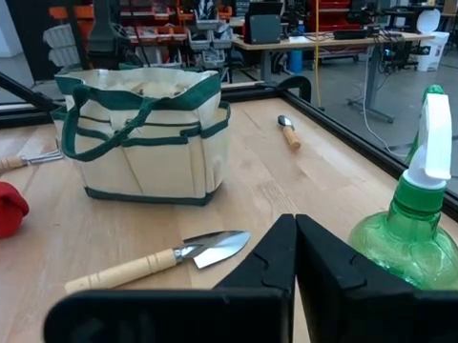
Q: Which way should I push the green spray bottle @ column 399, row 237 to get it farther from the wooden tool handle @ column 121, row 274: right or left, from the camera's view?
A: Right
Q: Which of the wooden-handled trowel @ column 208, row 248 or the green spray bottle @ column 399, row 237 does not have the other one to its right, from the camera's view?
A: The green spray bottle
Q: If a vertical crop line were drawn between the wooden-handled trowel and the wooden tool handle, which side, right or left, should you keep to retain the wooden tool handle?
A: Left
